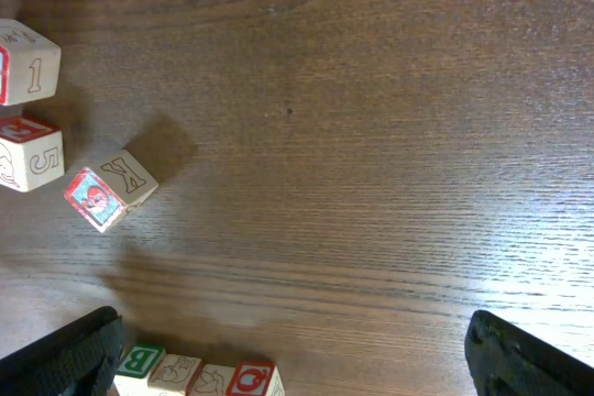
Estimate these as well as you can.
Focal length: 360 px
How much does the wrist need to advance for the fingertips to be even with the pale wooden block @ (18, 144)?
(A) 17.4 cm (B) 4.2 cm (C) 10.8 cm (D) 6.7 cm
(C)
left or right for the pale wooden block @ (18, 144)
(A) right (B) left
(B)
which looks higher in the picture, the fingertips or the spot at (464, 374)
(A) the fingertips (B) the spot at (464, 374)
(A)
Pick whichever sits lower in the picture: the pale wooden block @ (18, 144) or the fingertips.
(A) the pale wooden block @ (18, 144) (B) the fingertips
(B)
